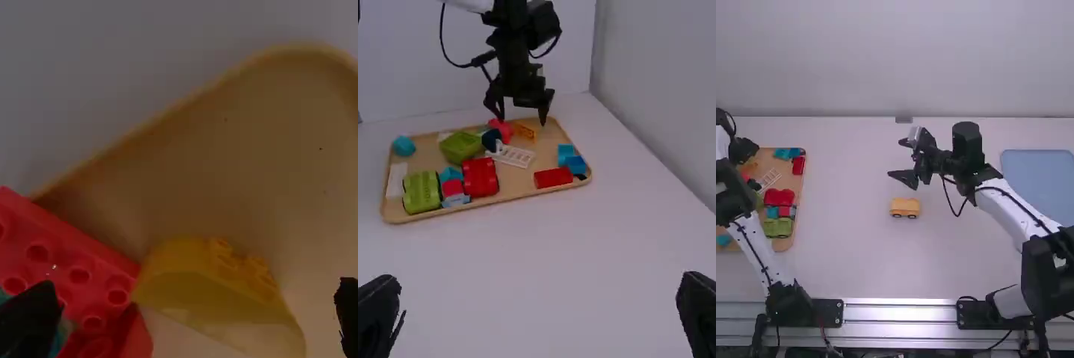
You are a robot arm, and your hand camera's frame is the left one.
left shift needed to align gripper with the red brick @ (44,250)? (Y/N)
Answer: Y
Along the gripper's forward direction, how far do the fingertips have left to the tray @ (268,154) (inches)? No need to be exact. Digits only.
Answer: 2
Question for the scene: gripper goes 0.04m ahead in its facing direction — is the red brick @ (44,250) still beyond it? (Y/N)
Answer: N
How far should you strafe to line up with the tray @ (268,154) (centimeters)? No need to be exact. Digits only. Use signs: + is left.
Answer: -3
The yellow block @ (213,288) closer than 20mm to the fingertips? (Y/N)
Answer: Y
